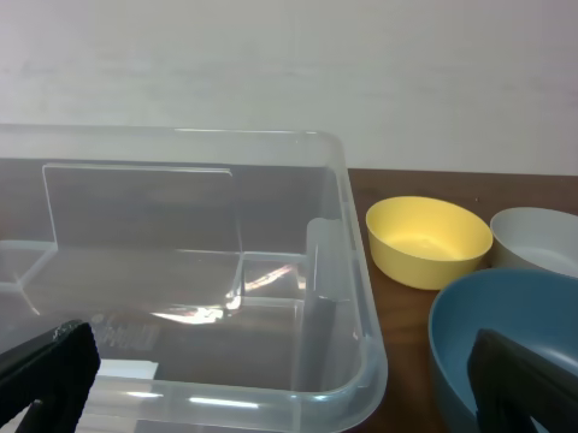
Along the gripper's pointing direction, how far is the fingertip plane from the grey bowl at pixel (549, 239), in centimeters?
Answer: 30.9 cm more.
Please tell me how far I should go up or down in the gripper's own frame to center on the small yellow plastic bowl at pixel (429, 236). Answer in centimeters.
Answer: Shift 13.5 cm down.
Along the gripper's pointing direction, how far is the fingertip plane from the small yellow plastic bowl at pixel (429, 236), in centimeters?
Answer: 32.3 cm more.
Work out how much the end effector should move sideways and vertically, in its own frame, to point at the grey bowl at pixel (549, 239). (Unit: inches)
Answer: Move the gripper 11.8 in right and 5.2 in down.
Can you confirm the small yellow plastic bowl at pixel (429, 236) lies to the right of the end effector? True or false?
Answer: True.
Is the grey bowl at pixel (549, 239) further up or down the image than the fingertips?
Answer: The grey bowl at pixel (549, 239) is further up in the image.
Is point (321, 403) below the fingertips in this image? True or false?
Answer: True.
